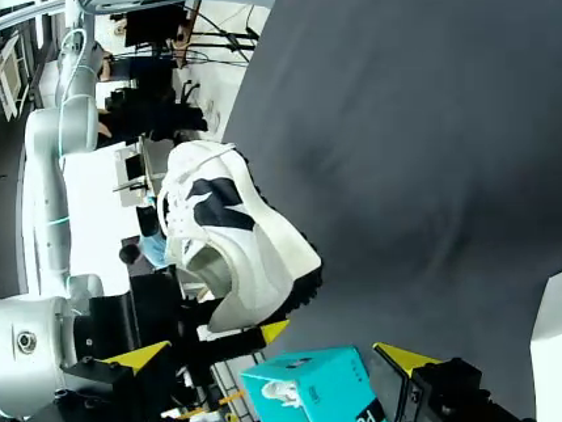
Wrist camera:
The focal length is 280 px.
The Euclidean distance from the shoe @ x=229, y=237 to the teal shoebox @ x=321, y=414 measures 38.7 cm.
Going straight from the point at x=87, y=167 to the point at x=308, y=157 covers 404.9 cm.
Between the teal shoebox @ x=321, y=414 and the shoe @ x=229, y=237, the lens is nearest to the shoe.
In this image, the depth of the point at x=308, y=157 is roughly 52.0 cm.
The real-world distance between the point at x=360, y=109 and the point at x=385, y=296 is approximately 29.9 cm.
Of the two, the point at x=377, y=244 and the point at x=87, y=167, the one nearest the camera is the point at x=377, y=244.
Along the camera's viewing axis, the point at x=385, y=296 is 41.5 cm out.
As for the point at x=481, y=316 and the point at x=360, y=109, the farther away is the point at x=360, y=109.
